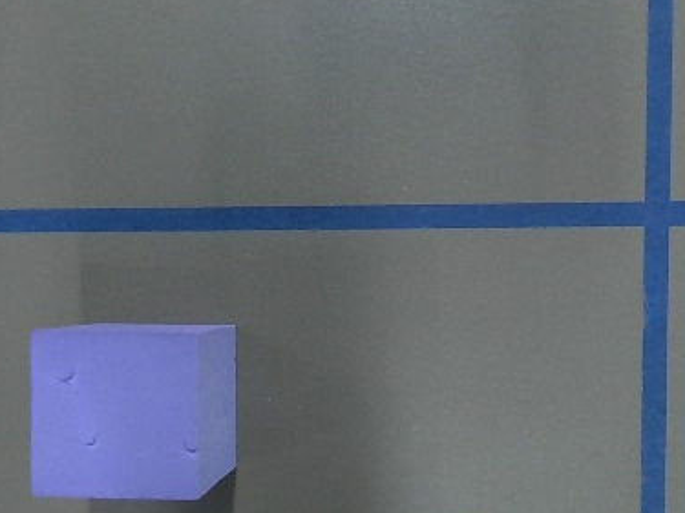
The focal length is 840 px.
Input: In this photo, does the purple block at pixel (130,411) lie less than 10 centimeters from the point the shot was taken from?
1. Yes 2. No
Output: 2
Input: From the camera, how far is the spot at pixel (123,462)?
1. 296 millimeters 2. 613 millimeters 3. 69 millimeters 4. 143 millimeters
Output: 1
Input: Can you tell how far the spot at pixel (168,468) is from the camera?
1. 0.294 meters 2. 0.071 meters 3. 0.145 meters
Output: 1
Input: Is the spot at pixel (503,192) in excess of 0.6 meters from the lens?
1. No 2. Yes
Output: 1
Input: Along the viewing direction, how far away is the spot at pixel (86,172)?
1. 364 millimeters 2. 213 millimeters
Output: 1
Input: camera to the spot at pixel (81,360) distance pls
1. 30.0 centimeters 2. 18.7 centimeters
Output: 1
